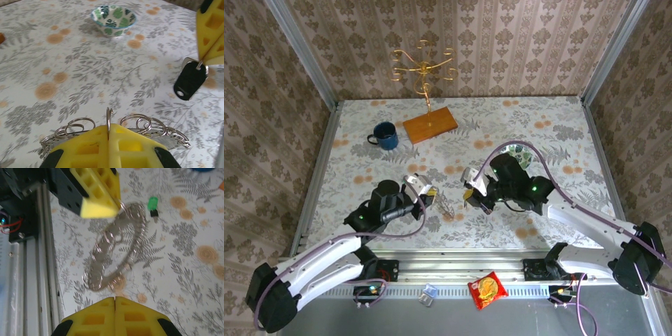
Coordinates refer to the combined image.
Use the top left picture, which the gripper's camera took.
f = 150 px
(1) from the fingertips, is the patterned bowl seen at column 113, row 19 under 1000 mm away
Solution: yep
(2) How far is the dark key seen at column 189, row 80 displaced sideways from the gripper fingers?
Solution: right by 75 mm
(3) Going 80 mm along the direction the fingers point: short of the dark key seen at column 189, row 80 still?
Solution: nope
